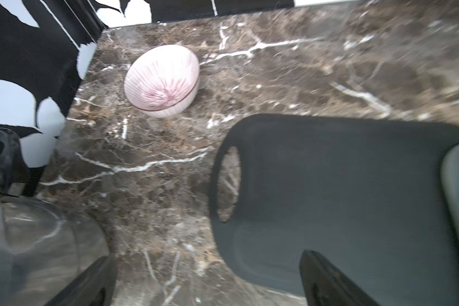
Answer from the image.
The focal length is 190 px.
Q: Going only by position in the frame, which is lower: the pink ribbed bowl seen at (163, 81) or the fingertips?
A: the fingertips
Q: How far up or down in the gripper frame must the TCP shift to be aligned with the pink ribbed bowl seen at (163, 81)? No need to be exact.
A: up 2 inches
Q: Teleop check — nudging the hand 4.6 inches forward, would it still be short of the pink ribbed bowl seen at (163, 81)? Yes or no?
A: yes
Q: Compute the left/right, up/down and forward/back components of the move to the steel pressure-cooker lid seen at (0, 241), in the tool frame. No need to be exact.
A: left 6 inches, down 1 inch, forward 1 inch
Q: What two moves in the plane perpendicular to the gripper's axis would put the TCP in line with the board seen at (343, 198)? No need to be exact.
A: right 7 inches, down 2 inches
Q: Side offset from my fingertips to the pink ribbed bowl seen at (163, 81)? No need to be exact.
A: left 3 inches
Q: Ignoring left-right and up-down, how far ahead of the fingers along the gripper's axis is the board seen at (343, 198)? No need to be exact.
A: about 5 inches
